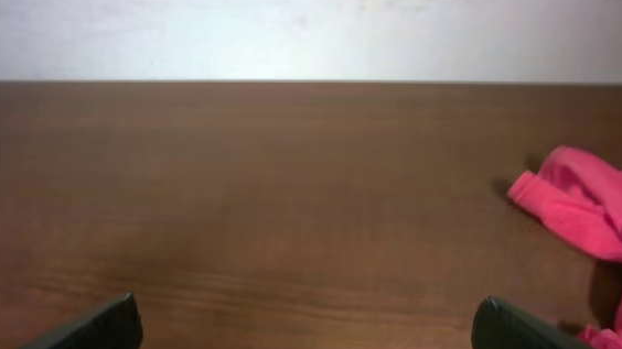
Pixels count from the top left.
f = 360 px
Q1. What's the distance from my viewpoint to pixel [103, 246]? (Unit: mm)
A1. 358 mm

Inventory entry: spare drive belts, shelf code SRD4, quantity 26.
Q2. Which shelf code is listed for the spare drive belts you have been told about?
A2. Shelf code SRD4

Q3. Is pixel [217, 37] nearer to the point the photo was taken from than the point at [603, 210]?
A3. no

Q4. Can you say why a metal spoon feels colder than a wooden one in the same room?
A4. Metal conducts heat away from the skin faster than wood does.

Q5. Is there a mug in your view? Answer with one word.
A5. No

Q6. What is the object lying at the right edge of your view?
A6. It is a bright pink piece of soft fabric.

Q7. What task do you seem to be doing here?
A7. You seem to be getting ready to handle a pink cloth on a brown wooden surface.

